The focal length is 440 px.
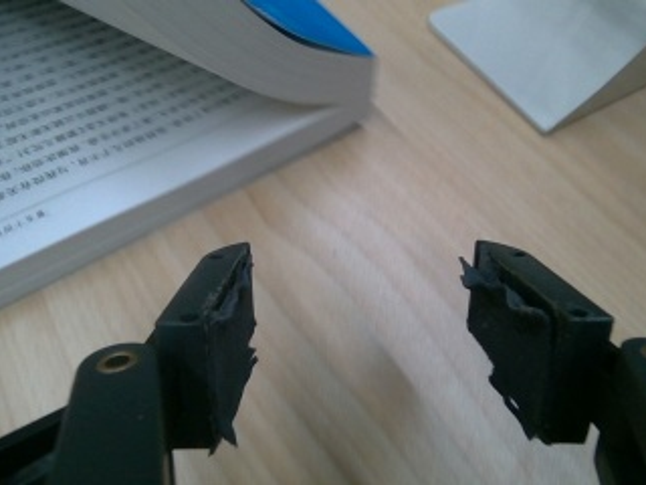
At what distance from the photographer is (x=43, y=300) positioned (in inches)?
5.14

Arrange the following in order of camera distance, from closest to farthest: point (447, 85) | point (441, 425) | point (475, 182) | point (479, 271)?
point (479, 271) → point (441, 425) → point (475, 182) → point (447, 85)

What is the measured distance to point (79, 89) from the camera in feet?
0.537

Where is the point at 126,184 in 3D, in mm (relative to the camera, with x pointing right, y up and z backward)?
(-64, 19, -144)

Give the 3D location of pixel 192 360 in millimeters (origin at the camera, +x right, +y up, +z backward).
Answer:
(-20, -18, -67)

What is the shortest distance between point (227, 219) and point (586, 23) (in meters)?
0.205

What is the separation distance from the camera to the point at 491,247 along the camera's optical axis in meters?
0.093

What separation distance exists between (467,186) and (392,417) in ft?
0.289

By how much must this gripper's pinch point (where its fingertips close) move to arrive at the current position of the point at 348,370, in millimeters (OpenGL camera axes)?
(-2, -31, -16)

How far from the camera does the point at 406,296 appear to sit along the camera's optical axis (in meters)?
0.141

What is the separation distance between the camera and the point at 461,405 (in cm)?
12.6

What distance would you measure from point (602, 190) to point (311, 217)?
0.114 meters

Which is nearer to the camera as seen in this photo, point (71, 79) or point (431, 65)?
point (71, 79)

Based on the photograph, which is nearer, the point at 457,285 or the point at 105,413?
the point at 105,413

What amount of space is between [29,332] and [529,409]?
0.130m

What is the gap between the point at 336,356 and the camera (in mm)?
130

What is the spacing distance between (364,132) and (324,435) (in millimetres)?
111

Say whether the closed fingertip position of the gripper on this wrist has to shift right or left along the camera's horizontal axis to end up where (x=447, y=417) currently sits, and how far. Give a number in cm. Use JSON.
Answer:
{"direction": "right", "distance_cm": 2.6}

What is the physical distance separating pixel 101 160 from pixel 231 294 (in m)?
0.095

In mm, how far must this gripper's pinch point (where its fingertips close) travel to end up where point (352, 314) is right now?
29

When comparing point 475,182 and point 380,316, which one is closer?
point 380,316

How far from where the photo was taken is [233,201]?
15.3 centimetres

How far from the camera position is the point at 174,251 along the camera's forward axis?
142 mm

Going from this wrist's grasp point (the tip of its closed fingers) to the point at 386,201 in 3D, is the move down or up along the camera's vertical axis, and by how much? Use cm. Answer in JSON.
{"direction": "up", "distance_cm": 2.1}

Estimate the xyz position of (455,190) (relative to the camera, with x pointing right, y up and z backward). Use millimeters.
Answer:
(49, 19, -163)

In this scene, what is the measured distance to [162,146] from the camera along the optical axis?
153 mm

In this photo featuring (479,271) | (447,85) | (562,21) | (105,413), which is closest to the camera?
(105,413)
